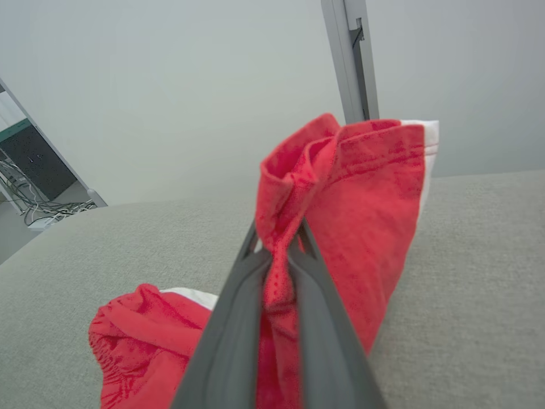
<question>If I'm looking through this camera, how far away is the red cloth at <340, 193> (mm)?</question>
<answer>About 132 mm.</answer>
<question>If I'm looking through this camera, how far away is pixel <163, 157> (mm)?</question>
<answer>About 807 mm.</answer>
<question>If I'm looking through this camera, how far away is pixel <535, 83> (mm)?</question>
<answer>About 405 mm.</answer>
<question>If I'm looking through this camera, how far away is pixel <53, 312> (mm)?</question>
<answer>About 313 mm.</answer>
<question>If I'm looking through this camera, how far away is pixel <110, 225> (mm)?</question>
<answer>About 465 mm.</answer>
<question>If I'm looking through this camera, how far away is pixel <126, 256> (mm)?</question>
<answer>About 356 mm.</answer>
